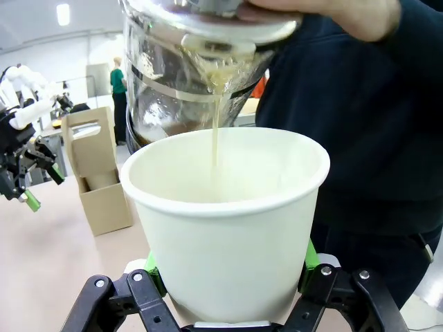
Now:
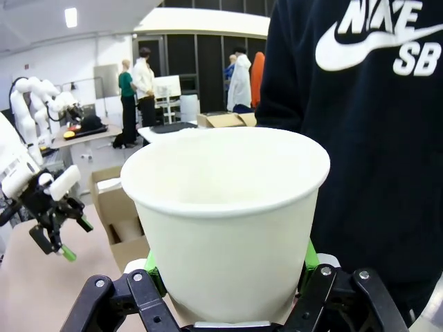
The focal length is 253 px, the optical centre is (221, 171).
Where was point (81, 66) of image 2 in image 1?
[72, 64]
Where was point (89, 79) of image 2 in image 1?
[81, 77]
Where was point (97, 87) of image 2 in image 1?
[89, 86]
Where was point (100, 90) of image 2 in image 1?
[92, 89]
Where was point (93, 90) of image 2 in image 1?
[85, 89]
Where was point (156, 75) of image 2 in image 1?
hidden
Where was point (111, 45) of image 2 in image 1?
[103, 43]
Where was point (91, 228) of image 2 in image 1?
[62, 179]
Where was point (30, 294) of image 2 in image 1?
out of view
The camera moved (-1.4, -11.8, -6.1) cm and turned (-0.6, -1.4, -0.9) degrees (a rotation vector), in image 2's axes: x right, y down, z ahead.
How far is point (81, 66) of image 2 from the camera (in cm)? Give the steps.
Match in image 1: (72, 64)
Lens distortion: too large to triangulate
Estimated depth ≈ 498.1 cm
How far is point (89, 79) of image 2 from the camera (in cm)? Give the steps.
Match in image 1: (81, 77)
Lens distortion: too large to triangulate
Estimated depth ≈ 519.5 cm
